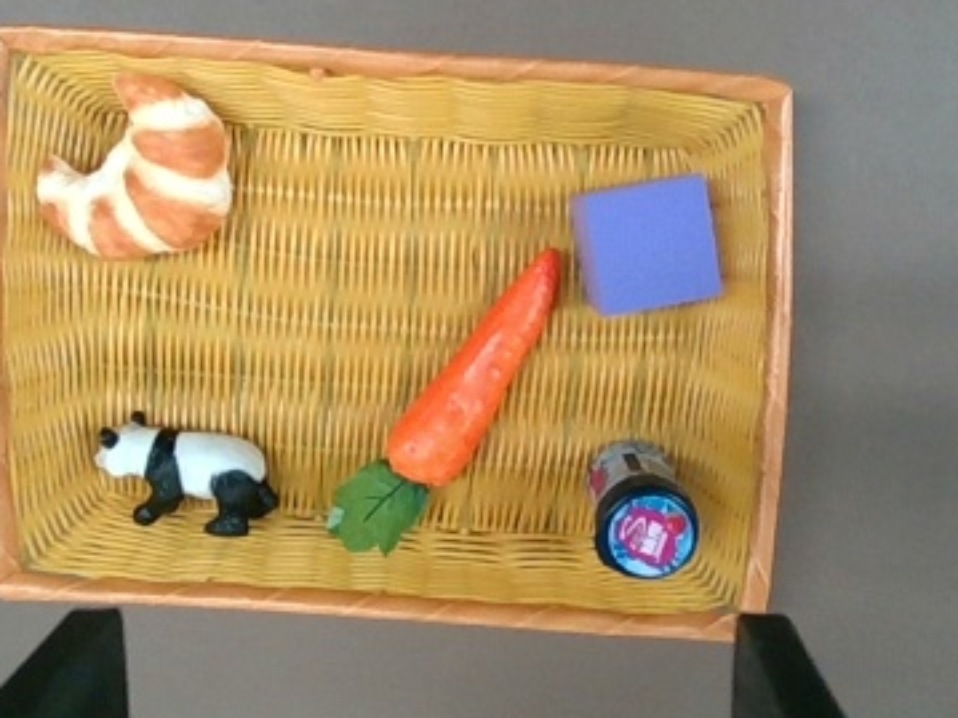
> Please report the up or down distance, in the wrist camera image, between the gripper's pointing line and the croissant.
Up by 2.9 inches.
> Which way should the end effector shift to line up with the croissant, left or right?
Left.
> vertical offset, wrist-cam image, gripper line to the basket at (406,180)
Up by 3.3 inches.
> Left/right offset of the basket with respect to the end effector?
Left by 1.5 inches.
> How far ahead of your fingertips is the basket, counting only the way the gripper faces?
16.0 inches.
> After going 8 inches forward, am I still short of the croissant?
Yes.
